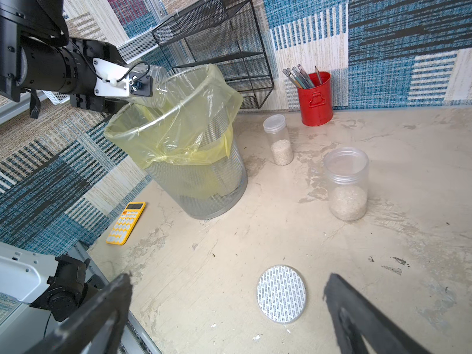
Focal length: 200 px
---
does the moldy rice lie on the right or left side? right
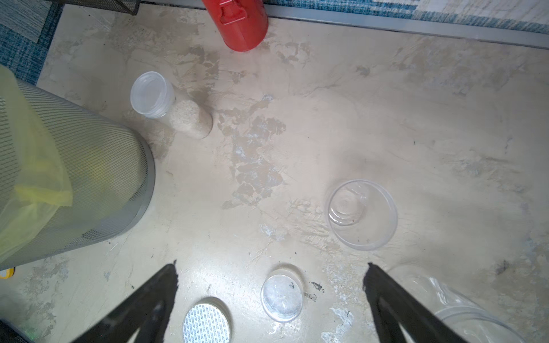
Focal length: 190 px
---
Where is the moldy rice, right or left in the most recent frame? left
